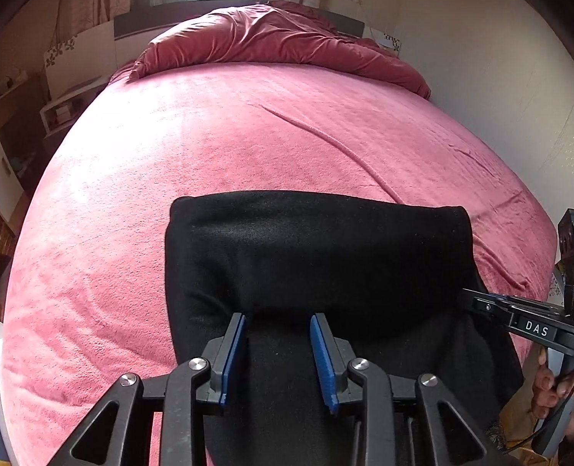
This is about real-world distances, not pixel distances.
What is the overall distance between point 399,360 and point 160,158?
1.215 ft

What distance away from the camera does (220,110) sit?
1.368 ft

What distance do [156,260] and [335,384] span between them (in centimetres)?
18.9

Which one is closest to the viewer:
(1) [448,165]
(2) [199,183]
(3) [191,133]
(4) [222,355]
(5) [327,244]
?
(4) [222,355]

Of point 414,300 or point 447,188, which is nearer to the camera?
point 414,300

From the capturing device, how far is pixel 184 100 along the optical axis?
1.480ft

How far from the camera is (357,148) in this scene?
0.376 m

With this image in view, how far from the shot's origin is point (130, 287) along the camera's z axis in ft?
0.567

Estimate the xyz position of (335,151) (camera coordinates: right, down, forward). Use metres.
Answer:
(0.076, -0.131, 0.355)

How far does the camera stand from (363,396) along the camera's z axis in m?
0.059

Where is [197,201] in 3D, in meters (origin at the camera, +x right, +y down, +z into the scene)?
(-0.061, -0.023, 0.155)

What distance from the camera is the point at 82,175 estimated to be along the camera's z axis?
0.888 ft

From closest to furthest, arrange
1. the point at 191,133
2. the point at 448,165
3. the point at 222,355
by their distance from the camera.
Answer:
the point at 222,355 → the point at 191,133 → the point at 448,165

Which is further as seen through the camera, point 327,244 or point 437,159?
point 437,159

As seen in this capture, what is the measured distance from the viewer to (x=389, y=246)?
0.154 m

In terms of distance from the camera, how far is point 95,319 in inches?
5.76

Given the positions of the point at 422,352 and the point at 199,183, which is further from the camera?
the point at 199,183

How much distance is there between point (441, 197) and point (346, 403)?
1.324 feet

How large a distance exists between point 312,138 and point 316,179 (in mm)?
112

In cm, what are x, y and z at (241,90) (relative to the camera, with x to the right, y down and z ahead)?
(-11.0, -36.5, 51.2)

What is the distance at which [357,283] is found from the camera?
0.481ft

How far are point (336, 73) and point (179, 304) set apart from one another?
1.104m

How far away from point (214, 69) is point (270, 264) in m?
0.843
